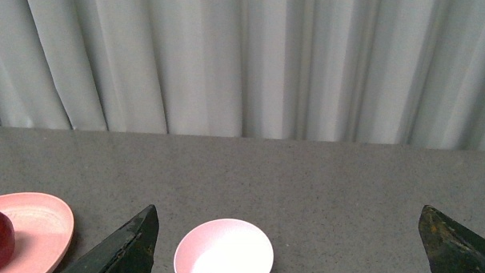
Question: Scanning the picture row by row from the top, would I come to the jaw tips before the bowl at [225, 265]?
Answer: yes

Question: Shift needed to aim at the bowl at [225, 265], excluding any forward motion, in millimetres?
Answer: 51 left, 289 down

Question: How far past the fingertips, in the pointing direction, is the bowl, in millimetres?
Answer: 211

